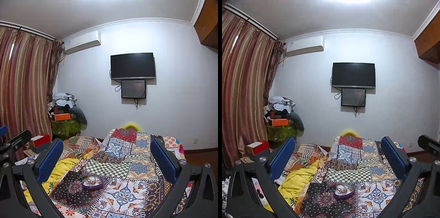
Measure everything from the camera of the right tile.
1. Any idea how wide the smaller screen @ 353,97 is?
38.8 cm
2. The quilt @ 351,161 or the smaller screen @ 353,97: which one is nearer the camera?
the quilt
3. Which one is closer up, the television @ 353,75 or the heart-shaped dish @ 343,192?
the heart-shaped dish
4. From where this photo was taken, how far away is the blanket @ 297,179?
46.8 cm
